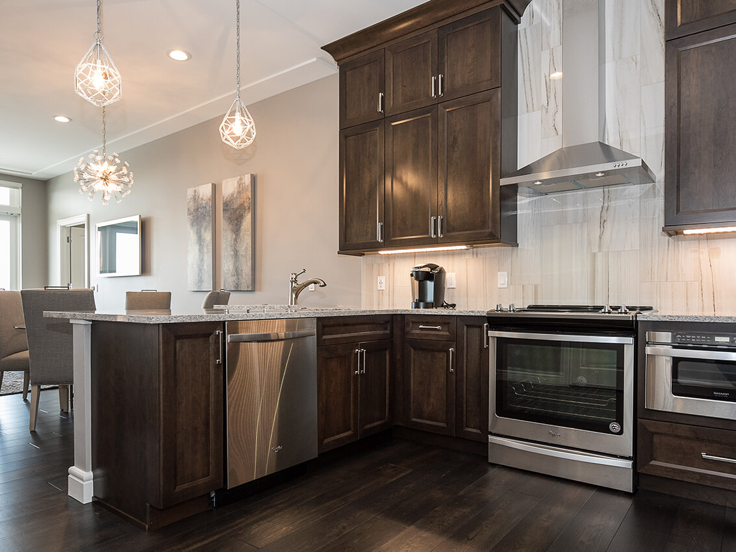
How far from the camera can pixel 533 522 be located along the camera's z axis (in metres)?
2.21

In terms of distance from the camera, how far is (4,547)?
1.92m

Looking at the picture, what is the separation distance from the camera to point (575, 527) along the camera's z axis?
7.12 feet

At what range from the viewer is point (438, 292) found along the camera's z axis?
142 inches

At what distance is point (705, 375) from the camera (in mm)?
2431

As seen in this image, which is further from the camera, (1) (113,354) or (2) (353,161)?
(2) (353,161)

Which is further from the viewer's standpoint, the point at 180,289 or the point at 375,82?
the point at 180,289

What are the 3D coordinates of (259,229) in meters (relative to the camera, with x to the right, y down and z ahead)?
(-1.05, -0.45, 4.96)

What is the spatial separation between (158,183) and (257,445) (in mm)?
4557

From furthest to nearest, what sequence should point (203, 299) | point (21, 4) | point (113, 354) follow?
point (203, 299) → point (21, 4) → point (113, 354)

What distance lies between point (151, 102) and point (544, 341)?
4.42 metres

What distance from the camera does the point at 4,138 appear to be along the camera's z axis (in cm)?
632

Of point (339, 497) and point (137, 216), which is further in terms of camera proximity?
point (137, 216)

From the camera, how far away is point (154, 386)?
2.09m

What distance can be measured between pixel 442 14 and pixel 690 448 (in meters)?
2.91

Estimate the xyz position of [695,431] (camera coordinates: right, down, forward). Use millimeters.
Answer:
(1528, 727, 2438)

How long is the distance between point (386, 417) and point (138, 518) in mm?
1668

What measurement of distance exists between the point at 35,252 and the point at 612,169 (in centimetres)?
869

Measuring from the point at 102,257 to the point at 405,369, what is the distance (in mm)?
5280

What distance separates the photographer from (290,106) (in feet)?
15.5

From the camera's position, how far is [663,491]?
2.54 m

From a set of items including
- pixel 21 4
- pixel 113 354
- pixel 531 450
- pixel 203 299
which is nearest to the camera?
pixel 113 354

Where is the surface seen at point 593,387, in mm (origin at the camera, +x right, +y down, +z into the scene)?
(1169, 578, 2698)
